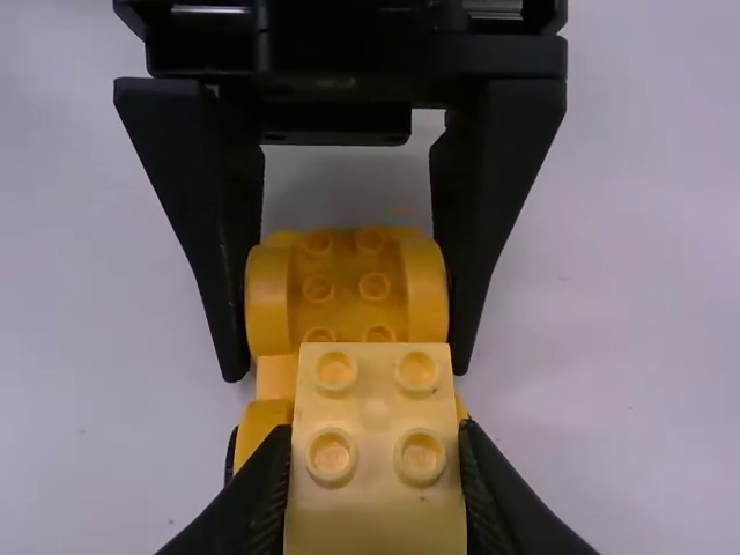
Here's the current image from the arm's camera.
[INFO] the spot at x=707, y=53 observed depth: 236 millimetres
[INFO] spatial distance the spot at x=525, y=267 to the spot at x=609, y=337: 37 millimetres
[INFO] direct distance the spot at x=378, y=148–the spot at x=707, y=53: 189 millimetres
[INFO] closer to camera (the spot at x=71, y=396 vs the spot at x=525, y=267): the spot at x=71, y=396
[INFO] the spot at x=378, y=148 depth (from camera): 194 millimetres
